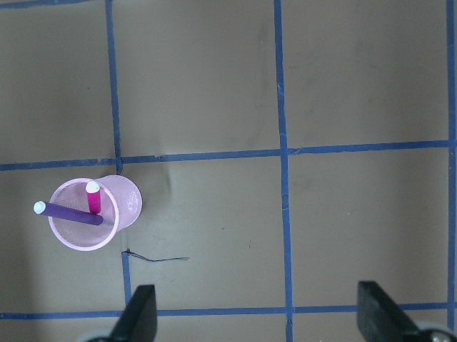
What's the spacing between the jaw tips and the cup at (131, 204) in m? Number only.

0.338

